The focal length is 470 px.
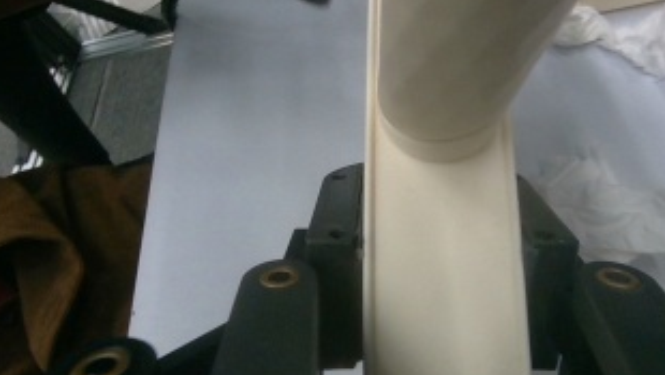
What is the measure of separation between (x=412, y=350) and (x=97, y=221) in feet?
1.042

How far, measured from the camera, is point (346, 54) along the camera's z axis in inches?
11.16

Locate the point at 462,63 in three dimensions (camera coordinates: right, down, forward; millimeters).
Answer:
(18, -17, 61)

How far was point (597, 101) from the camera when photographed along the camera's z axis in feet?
0.729

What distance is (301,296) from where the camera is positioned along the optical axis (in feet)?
0.227

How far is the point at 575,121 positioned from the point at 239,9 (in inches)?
9.30

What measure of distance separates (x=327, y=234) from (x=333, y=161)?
16.7 cm

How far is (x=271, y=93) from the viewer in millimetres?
284

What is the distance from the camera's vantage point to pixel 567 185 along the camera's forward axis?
0.196 meters

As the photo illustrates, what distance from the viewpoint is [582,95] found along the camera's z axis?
0.742 feet

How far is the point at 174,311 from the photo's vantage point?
231 millimetres

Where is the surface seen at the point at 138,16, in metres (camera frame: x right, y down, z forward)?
(-0.541, -0.484, 1.353)

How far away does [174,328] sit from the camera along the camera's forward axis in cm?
22.6

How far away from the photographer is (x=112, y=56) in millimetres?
1398

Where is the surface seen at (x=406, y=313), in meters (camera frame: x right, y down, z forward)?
(0.012, 0.021, 0.076)

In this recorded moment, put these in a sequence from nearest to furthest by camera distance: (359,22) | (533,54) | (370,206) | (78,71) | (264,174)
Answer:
1. (533,54)
2. (370,206)
3. (264,174)
4. (359,22)
5. (78,71)

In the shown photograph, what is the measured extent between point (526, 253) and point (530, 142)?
0.530 feet

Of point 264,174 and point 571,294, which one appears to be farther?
point 264,174

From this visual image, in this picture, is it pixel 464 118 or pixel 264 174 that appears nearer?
pixel 464 118

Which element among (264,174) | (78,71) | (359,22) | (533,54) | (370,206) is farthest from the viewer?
(78,71)

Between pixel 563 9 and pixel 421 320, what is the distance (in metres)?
0.050

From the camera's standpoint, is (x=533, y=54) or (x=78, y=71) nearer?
(x=533, y=54)

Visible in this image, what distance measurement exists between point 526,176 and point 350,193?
14.8 cm
